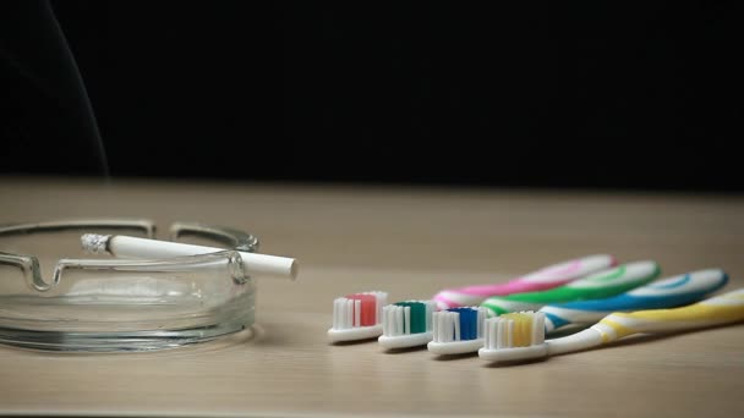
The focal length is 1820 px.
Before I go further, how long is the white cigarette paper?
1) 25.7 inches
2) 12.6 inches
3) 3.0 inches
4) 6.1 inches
3) 3.0 inches
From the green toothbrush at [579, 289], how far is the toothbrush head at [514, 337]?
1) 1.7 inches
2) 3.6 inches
2) 3.6 inches
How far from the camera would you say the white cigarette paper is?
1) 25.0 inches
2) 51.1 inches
1) 25.0 inches
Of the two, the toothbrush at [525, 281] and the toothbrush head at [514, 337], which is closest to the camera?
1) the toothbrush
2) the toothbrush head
2) the toothbrush head
